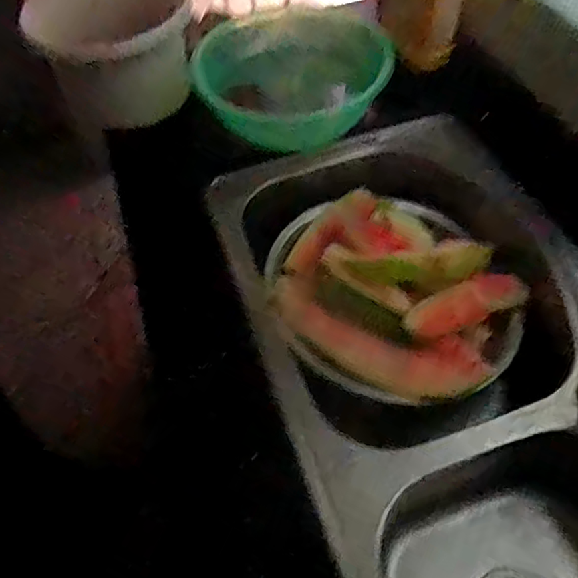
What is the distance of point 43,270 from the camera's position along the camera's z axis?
0.594 m

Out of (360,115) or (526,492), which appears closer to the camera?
(526,492)

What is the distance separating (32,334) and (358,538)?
412 mm

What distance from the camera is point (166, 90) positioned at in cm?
84.4

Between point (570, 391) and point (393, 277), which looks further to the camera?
point (393, 277)

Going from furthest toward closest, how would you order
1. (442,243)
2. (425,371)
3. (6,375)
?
(442,243) → (425,371) → (6,375)

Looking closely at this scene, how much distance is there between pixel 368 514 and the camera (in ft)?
1.700

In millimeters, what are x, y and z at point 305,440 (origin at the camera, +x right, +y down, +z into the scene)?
(18, 166, 567)

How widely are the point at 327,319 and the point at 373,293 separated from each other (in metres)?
0.069

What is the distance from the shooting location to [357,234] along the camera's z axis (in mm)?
724

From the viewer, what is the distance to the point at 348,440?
1.880ft

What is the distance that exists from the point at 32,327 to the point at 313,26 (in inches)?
24.45

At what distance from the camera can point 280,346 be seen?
0.624m

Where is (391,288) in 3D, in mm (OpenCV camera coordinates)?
(137, -1, 690)

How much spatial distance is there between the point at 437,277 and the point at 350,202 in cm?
15.7

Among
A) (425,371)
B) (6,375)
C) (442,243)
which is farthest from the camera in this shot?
(442,243)

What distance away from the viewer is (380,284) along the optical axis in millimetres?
690

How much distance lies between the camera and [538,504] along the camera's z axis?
2.227 feet

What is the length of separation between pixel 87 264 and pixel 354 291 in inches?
13.31

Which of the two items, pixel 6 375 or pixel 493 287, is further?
pixel 493 287

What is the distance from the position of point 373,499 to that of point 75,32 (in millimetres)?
792

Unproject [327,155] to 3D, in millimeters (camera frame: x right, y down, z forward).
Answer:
(60, -208, 809)

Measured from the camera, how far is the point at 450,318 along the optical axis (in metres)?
0.663
